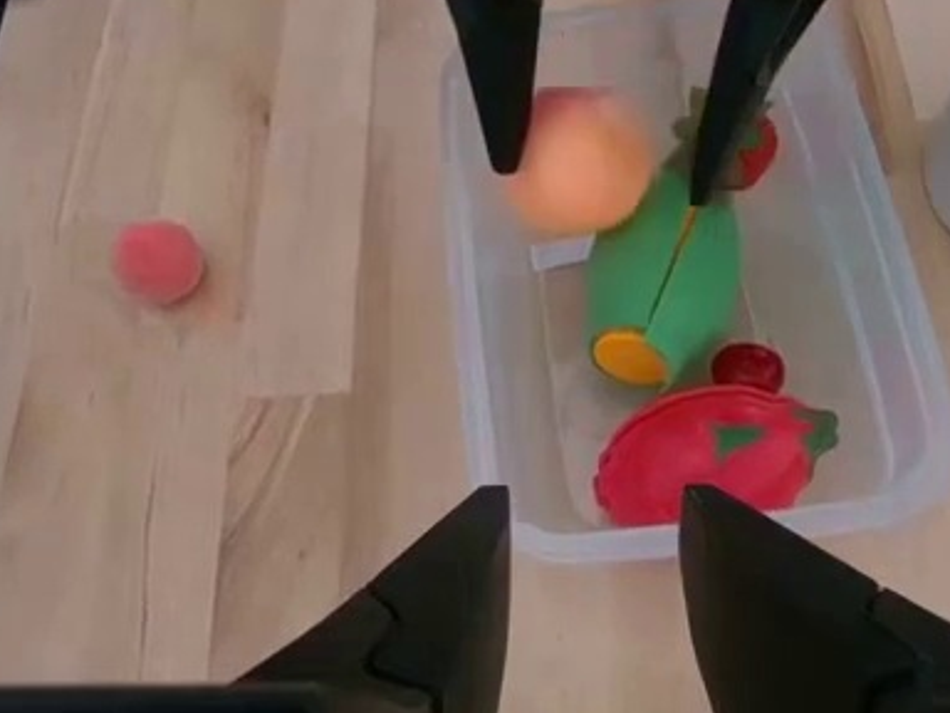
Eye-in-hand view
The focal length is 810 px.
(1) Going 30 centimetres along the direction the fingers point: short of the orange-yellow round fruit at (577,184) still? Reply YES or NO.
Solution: NO.
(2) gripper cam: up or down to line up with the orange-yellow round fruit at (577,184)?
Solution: Up.
